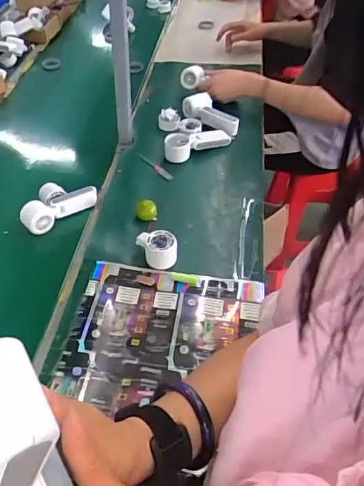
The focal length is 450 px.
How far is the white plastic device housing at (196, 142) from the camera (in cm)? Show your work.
Edge pixels: (164, 148), (230, 143)
Physical span ≈ 15.9 cm
Span in pixels = √((230 - 164)² + (148 - 143)²) = 66 px
Depth = focal length · physical span / span in pixels = 450 · 15.9 / 66 = 108.4 cm
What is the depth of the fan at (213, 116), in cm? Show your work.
Edge pixels: (183, 100), (238, 124)
Physical span ≈ 15.5 cm
Span in pixels = √((238 - 183)² + (124 - 100)²) = 60 px
Depth = focal length · physical span / span in pixels = 450 · 15.5 / 60 = 116.2 cm
